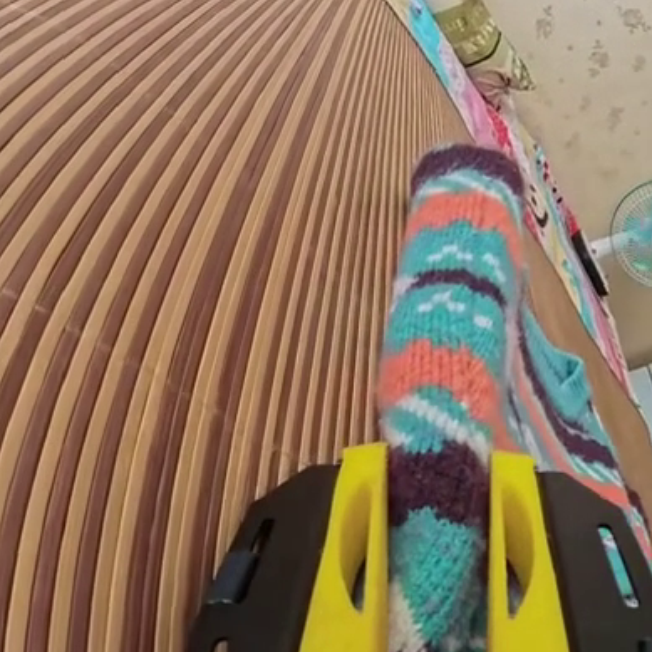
how far is point (649, 269) from point (647, 128) in real life
Use cm. Write numbers in words.
fifty-two centimetres
How far away from the viewer does point (647, 128) sit (cm)? Write numbers in words.
one hundred thirty-eight centimetres
Please report the distance between the lens and point (584, 61). Use cm. Write numbers in words.
one hundred twenty-nine centimetres
Point (646, 312) is how far from the camera (cm)? Write numbers in words.
one hundred ninety-nine centimetres
How much distance separates the camera from point (649, 269) (cm)? Write numbers in words.
one hundred forty-three centimetres
distance camera point (632, 265)
Use cm. Write numbers in words.
one hundred forty-seven centimetres
